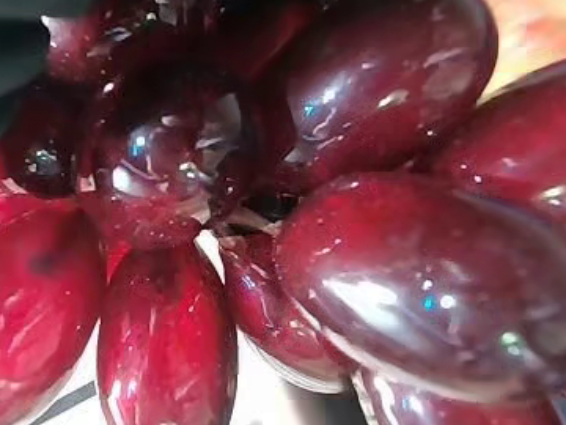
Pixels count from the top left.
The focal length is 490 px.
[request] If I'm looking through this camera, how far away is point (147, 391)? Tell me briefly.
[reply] Close to 2.9 inches.
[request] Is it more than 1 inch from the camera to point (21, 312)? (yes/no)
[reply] yes
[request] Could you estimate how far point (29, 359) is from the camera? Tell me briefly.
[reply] About 2.7 inches.
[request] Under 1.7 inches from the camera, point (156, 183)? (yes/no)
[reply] no
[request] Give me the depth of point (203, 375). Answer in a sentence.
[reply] I'd estimate 3.1 inches.
